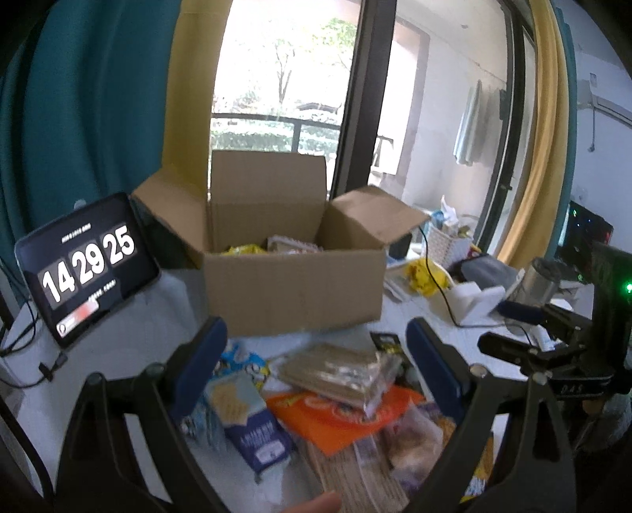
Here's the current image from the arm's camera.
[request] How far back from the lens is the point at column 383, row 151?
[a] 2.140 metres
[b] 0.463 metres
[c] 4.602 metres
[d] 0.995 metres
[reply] a
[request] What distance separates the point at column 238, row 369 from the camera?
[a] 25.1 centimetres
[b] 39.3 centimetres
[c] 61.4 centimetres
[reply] a
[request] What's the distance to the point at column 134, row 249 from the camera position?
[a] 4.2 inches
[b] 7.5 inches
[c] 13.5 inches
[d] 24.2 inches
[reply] c
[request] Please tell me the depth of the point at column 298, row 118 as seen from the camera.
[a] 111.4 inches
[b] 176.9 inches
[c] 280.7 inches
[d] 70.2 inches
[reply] d
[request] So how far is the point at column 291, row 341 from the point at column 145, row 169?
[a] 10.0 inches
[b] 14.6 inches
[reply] b
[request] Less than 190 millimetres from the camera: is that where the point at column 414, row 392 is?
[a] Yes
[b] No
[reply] b
